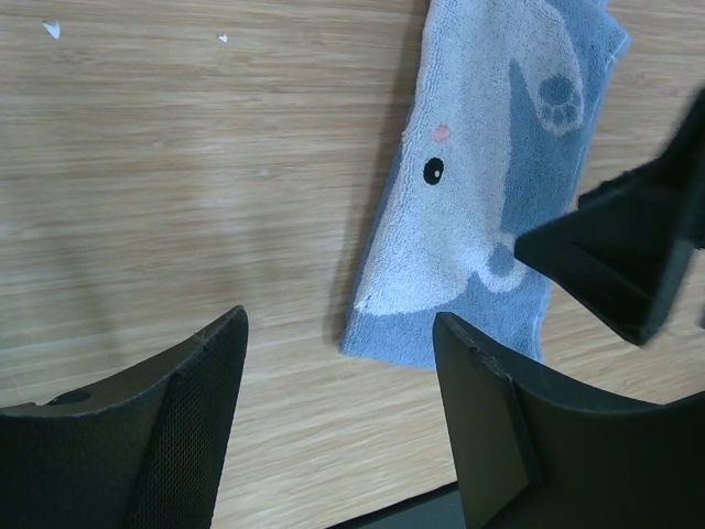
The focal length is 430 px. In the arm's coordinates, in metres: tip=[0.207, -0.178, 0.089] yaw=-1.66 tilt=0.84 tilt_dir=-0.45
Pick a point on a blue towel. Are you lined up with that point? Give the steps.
Blue towel: pixel (514, 72)
Spot straight below the gripper: (288, 287)
Error right in the image ≈ 0.122 m
Error up in the image ≈ 0.113 m
Image right, in the arm's axes = (cos(yaw), sin(yaw)) = (cos(-1.66), sin(-1.66)) = (-0.089, -0.996)
Image up, in the arm's axes = (-sin(yaw), cos(yaw)) = (0.996, -0.089)
Move = error right · image right + error up · image up = 0.122 · (-0.089, -0.996) + 0.113 · (0.996, -0.089) = (0.102, -0.132) m
Target = tip + move = (0.207, -0.178) + (0.102, -0.132) = (0.309, -0.310) m
Distance to move = √(0.102² + (-0.132)²) = 0.167 m
Lined up (within 0.02 m)? 0.167 ≥ 0.02, so no
